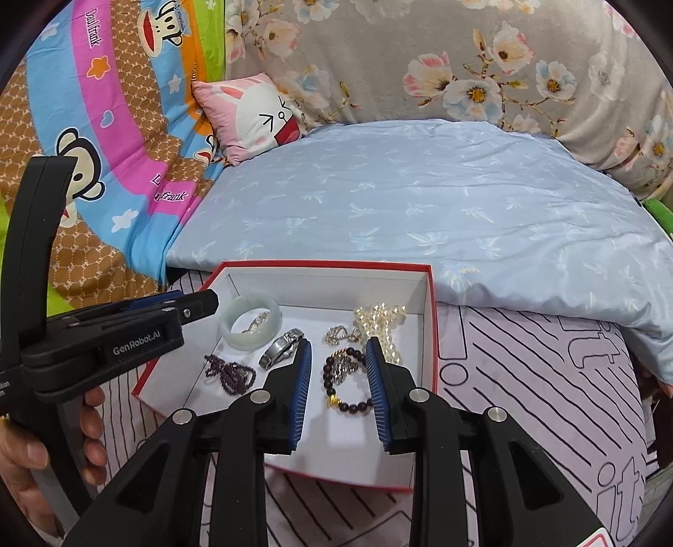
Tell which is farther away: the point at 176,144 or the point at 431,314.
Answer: The point at 176,144, it's more distant.
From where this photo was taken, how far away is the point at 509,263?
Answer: Close to 25.1 centimeters.
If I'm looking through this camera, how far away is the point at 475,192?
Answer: I'd say 38.6 centimeters.
